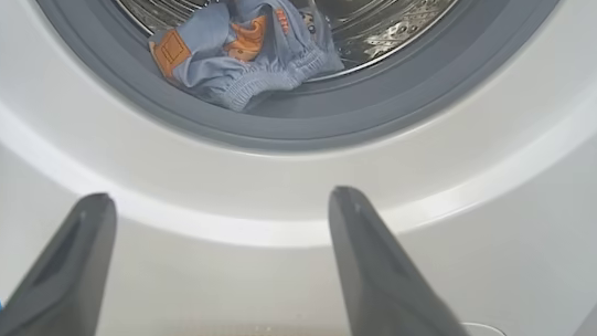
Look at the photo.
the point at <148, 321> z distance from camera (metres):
0.451
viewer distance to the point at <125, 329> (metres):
0.458
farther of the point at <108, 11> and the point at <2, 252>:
point at <2, 252>
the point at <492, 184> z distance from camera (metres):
0.384
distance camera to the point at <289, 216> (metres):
0.405
